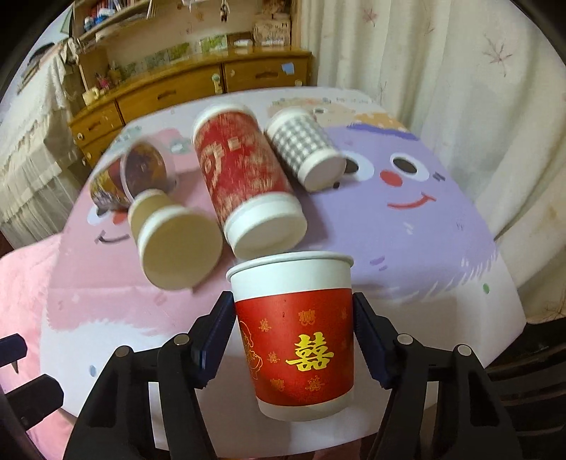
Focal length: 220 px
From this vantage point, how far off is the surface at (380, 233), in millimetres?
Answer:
228mm
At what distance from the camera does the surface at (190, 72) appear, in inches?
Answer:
24.4in
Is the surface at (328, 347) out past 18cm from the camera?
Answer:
no
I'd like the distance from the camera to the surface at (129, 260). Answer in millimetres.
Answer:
204mm
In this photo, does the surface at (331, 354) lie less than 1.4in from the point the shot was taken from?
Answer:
no
